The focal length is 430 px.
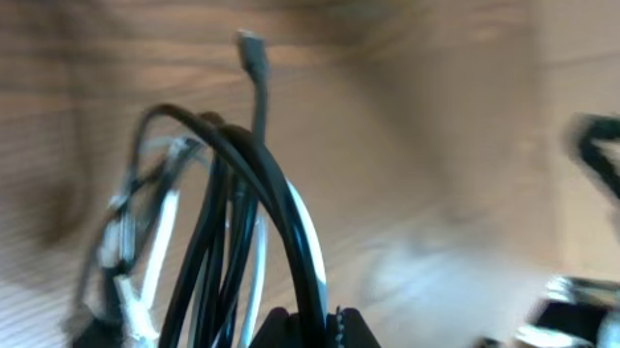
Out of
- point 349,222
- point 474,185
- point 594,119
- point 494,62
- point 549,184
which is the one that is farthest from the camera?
point 549,184

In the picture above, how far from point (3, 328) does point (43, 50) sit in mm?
139

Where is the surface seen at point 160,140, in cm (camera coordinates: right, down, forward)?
(-9.0, -2.0, 26.2)

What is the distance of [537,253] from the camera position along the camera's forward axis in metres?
0.726

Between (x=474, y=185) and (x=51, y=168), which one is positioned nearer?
(x=51, y=168)

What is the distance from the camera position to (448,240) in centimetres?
51.2

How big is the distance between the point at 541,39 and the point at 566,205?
1.013 feet

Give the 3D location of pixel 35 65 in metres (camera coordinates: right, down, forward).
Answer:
(-0.139, -0.055, 0.219)

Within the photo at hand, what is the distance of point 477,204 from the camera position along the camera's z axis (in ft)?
1.865

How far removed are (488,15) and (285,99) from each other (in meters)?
0.412

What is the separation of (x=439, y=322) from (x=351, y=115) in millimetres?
272

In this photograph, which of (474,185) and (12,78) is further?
(474,185)

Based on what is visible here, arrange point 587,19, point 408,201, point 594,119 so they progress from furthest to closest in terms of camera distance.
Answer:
1. point 587,19
2. point 408,201
3. point 594,119

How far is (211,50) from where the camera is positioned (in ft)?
0.952

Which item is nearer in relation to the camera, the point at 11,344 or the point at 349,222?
the point at 11,344

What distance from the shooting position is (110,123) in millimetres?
244

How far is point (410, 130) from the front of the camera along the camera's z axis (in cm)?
45.8

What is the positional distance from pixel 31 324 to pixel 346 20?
1.064ft

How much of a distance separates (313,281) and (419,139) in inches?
16.01

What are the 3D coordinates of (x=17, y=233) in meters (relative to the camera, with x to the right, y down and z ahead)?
(-0.144, 0.029, 0.212)

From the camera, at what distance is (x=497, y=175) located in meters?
0.615

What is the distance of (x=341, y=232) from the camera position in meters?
0.378

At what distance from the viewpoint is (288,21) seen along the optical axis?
339 mm
